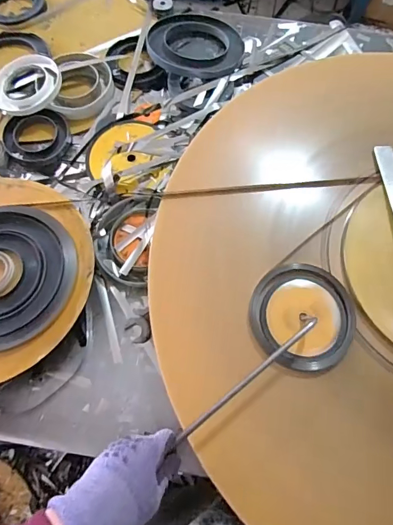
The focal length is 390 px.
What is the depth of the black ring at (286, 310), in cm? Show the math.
Edge pixels: (301, 264), (301, 373)
Physical size: about 14.5 cm
Size in the image = 373 - 264 = 109 px
Distance = focal length * physical size / size in the image = 390 * 14.5 / 109 = 51.9 cm
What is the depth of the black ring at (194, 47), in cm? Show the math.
Edge pixels: (146, 39), (243, 54)
Physical size: about 19.3 cm
Size in the image = sqrt((243 - 146)^2 + (54 - 39)^2) = 98 px
Distance = focal length * physical size / size in the image = 390 * 19.3 / 98 = 76.8 cm
